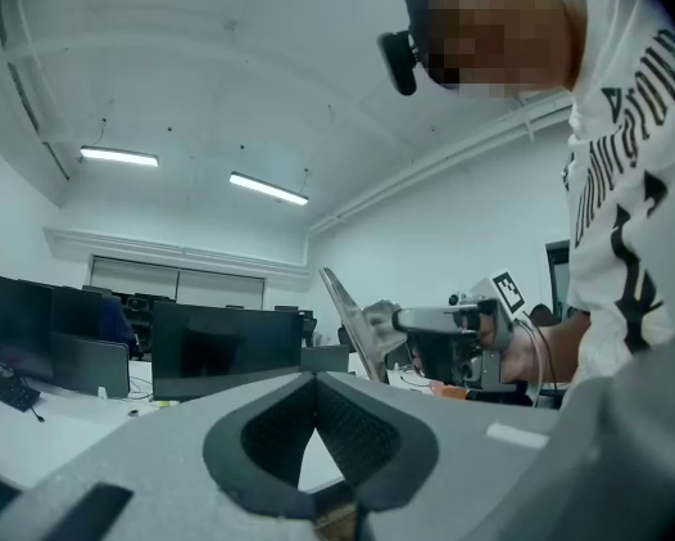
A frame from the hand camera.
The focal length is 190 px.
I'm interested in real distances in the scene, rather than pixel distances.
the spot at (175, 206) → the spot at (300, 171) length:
2.4m
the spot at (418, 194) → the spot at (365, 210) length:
1.0m
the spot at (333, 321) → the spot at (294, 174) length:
2.7m
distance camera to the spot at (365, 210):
3.4m
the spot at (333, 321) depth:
3.6m
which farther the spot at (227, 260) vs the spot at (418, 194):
the spot at (227, 260)
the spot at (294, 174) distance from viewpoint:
3.1m
